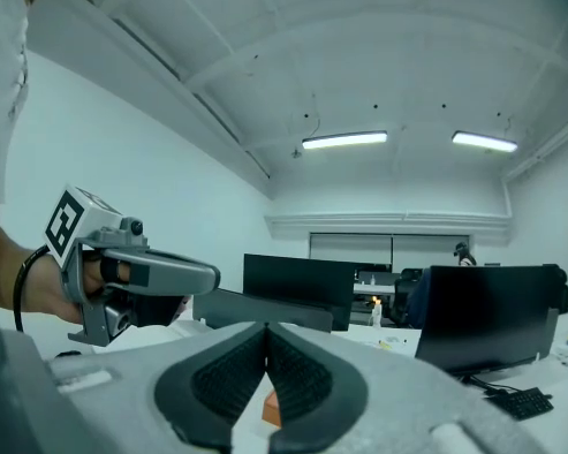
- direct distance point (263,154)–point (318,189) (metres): 1.52
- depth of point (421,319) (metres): 1.04
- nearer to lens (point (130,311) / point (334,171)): point (130,311)
